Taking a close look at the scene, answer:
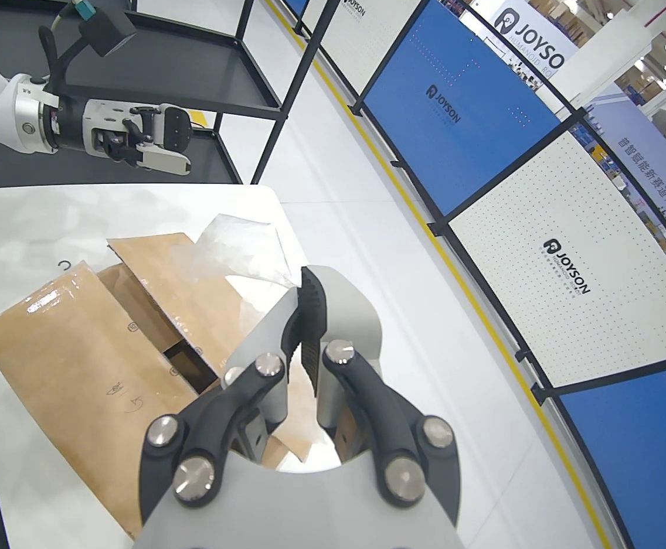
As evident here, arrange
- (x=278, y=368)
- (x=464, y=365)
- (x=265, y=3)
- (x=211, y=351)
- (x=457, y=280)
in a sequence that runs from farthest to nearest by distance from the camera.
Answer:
(x=265, y=3) → (x=457, y=280) → (x=464, y=365) → (x=211, y=351) → (x=278, y=368)

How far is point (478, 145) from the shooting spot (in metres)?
2.115

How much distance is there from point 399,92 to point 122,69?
2.396m

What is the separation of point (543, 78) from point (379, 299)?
1826 mm

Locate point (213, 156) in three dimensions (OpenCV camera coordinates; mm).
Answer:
(-446, -426, 1001)

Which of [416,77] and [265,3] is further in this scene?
[265,3]

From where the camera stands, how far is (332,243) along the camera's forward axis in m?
1.682

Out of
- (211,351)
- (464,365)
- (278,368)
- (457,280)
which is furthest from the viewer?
(457,280)

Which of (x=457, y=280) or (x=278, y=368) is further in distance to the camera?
(x=457, y=280)

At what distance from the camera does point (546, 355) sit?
6.745ft

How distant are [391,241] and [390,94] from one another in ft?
4.713

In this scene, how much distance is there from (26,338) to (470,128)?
8.411 ft

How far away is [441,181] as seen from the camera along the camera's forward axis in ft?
7.785

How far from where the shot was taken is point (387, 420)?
0.220 ft

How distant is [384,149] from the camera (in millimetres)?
2650

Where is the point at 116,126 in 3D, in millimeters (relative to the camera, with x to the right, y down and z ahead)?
(-231, -156, 274)

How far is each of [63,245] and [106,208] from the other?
0.340 ft

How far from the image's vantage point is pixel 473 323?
6.721 ft

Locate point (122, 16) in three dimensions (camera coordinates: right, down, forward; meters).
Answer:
(-0.203, -0.251, 0.237)

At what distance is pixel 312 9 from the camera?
2680mm

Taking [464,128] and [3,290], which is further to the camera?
[464,128]

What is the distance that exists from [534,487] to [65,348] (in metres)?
2.281

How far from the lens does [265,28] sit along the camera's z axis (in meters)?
2.601
